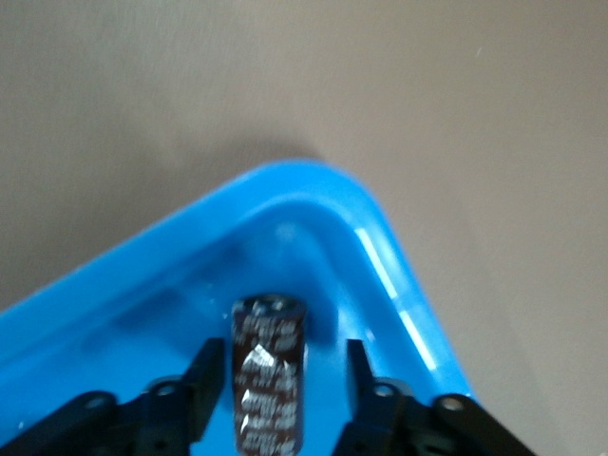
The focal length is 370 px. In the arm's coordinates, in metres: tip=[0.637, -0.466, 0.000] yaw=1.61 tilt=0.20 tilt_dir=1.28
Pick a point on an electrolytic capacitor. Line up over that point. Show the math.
Electrolytic capacitor: pixel (271, 370)
Spot straight below the gripper: (283, 371)
Offset right in the picture ≈ -0.008 m
Offset up in the picture ≈ 0.017 m
Picture right, in the arm's axes = (cos(yaw), sin(yaw)) = (cos(1.61), sin(1.61)) = (-0.039, 0.999)
Picture up, in the arm's axes = (-sin(yaw), cos(yaw)) = (-0.999, -0.039)
Move = offset right · picture right + offset up · picture up = -0.008 · (-0.039, 0.999) + 0.017 · (-0.999, -0.039) = (-0.017, -0.009) m
New position = tip + move = (0.637, -0.466) + (-0.017, -0.009) = (0.620, -0.475) m
Length of the move = √((-0.017)² + (-0.009)²) = 0.019 m
Lined up before moving (within 0.02 m)? 0.019 < 0.02, so yes
